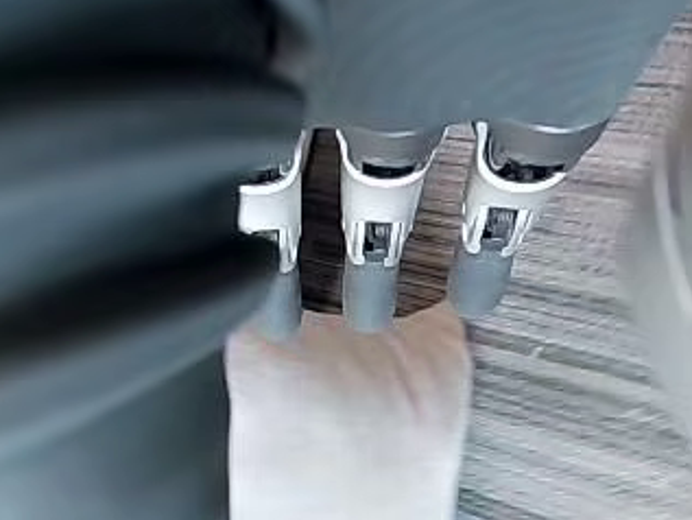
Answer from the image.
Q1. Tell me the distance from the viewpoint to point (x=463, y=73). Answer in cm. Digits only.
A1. 8.2

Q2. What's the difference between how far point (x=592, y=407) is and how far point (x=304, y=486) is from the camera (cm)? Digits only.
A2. 12.5

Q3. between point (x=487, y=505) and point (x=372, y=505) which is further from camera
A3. point (x=487, y=505)

